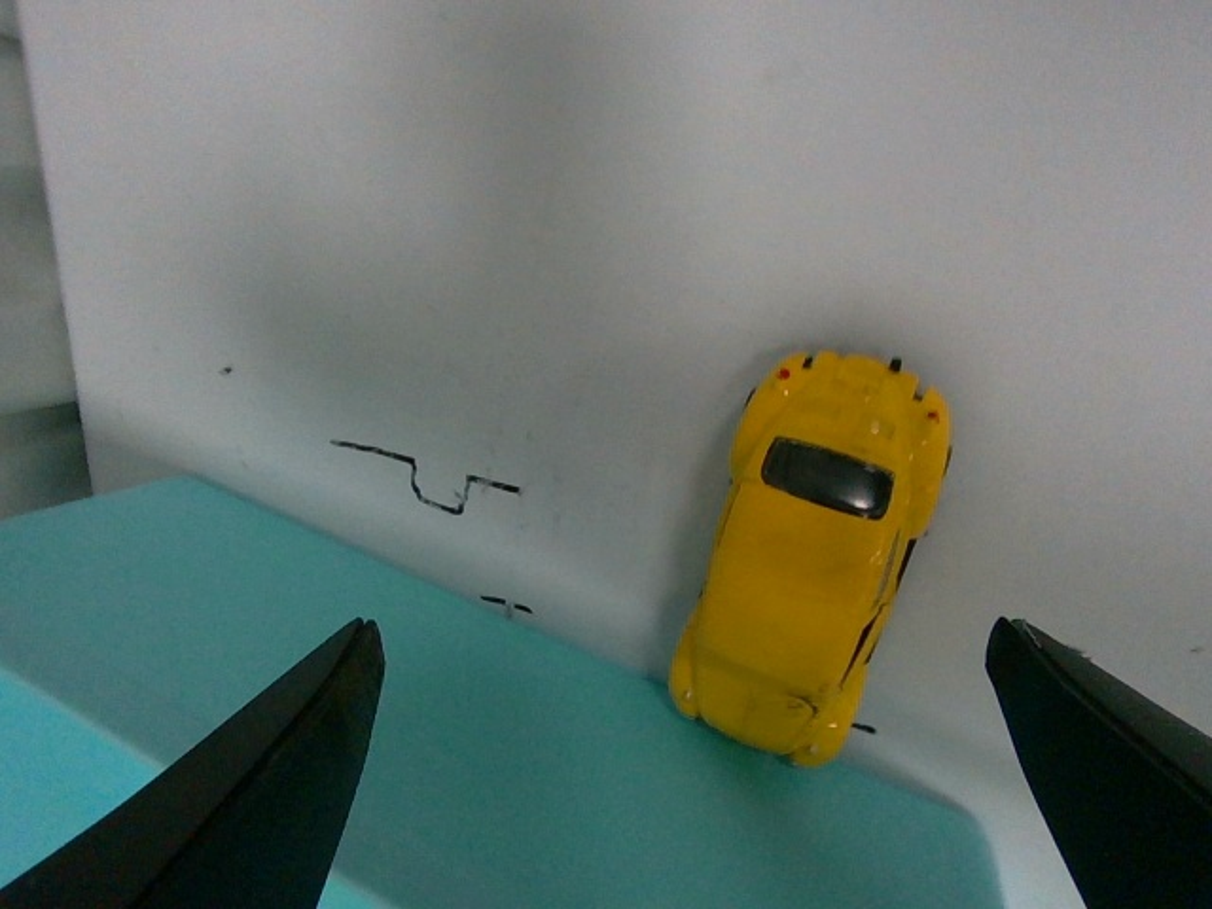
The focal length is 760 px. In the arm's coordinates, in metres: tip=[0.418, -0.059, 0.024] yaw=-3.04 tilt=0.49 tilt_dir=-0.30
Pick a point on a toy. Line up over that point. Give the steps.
Toy: at (820, 550)
Spot straight below the gripper: (783, 478)
Gap right in the picture: about 0.010 m
Gap up in the picture: about -0.012 m
Picture right, in the arm's axes = (cos(yaw), sin(yaw)) = (cos(-3.04), sin(-3.04)) = (-0.995, -0.101)
Picture up, in the arm's axes = (-sin(yaw), cos(yaw)) = (0.101, -0.995)
Move = gap right * picture right + gap up * picture up = 0.010 * (-0.995, -0.101) + (-0.012) * (0.101, -0.995) = (-0.011, 0.011) m
New position = tip + move = (0.418, -0.059) + (-0.011, 0.011) = (0.407, -0.048) m
Distance to move = sqrt((-0.011)^2 + 0.011^2) = 0.016 m
Already lined up (within 0.02 m)? 0.016 < 0.02, so yes
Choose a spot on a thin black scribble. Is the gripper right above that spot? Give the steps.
Thin black scribble: at (415, 487)
Spot straight below the gripper: (783, 478)
Gap right in the picture: about -0.120 m
Gap up in the picture: about -0.035 m
Picture right, in the arm's axes = (cos(yaw), sin(yaw)) = (cos(-3.04), sin(-3.04)) = (-0.995, -0.101)
Picture up, in the arm's axes = (-sin(yaw), cos(yaw)) = (0.101, -0.995)
Move = gap right * picture right + gap up * picture up = -0.120 * (-0.995, -0.101) + (-0.035) * (0.101, -0.995) = (0.116, 0.047) m
New position = tip + move = (0.418, -0.059) + (0.116, 0.047) = (0.534, -0.012) m
Distance to move = sqrt(0.116^2 + 0.047^2) = 0.125 m
Lined up (within 0.02 m)? 0.125 >= 0.02, so no
